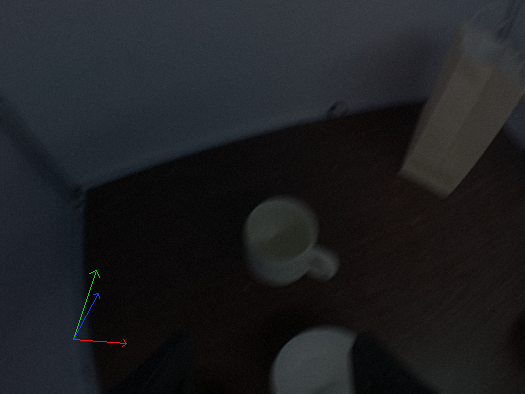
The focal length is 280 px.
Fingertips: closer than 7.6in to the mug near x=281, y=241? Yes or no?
no
